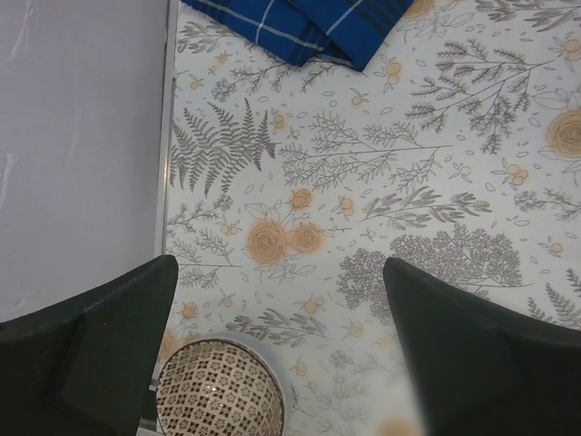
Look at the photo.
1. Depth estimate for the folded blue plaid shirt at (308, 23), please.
331 mm
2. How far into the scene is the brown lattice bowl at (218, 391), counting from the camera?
304 mm
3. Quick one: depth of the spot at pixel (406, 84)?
323 mm
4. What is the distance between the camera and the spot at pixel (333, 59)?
338 mm
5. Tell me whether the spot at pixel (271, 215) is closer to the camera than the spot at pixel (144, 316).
Nope
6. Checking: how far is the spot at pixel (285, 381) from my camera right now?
355 mm
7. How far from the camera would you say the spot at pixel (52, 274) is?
318 mm
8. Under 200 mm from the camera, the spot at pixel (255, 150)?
Nope
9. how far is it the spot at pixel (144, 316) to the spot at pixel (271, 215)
250 mm
